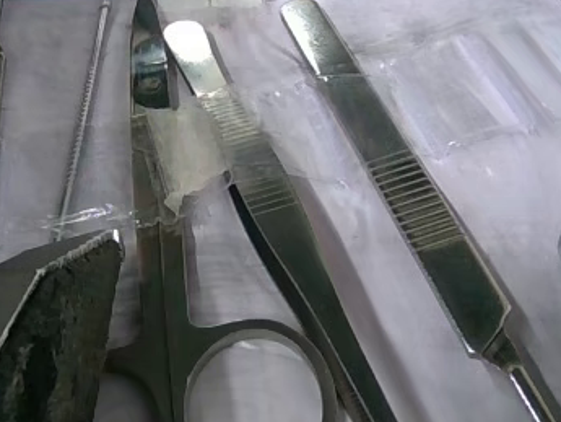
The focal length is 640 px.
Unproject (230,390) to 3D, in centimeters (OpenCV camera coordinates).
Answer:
(-0.7, 2.5, 8.9)

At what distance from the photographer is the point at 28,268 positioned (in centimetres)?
7.0

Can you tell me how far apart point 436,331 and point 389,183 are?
0.096 ft

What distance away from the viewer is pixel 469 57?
13.3 centimetres

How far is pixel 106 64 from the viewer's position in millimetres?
139

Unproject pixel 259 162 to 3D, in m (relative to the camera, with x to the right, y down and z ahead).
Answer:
(-0.004, -0.009, 0.117)

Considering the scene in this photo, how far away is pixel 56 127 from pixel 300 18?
0.060 meters

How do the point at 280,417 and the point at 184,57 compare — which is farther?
the point at 184,57

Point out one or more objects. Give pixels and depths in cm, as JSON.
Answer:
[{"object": "thin probe", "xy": [85, 113], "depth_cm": 12.6}]

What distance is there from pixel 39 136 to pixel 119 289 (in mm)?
41

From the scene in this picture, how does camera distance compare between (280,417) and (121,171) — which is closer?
(280,417)

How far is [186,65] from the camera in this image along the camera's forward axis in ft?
0.451

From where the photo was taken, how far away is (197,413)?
87 mm

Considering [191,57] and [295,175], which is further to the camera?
[191,57]

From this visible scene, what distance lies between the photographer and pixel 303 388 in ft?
0.291

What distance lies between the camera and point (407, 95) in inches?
4.98

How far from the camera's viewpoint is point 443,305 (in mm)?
97

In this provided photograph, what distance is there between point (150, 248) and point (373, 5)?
0.272 ft
